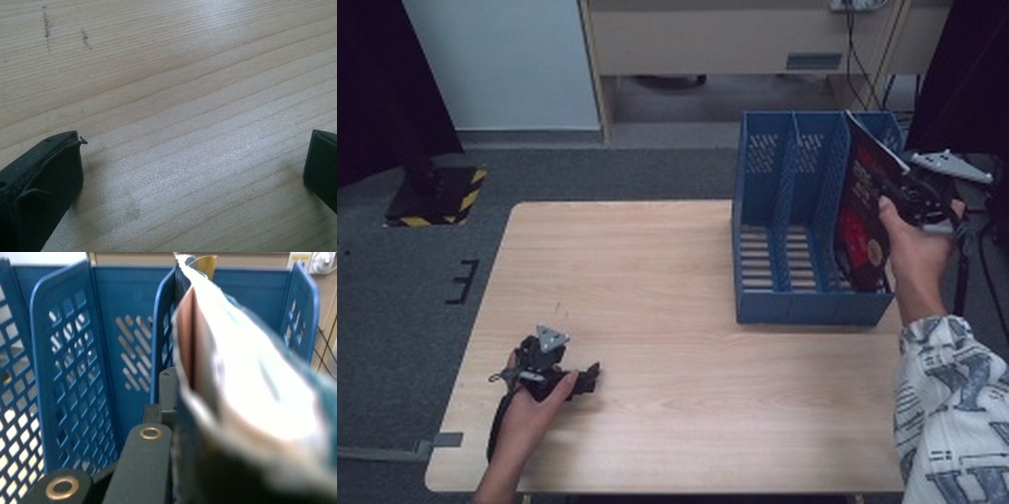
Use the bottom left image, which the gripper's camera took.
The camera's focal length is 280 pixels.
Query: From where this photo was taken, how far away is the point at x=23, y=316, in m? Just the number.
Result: 0.270
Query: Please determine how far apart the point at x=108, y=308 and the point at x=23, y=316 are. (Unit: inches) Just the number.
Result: 3.6
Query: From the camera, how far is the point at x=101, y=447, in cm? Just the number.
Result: 30.0
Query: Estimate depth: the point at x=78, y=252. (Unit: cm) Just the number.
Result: 129.5
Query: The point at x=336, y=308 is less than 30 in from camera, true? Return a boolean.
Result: false
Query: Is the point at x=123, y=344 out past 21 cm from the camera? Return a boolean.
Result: true
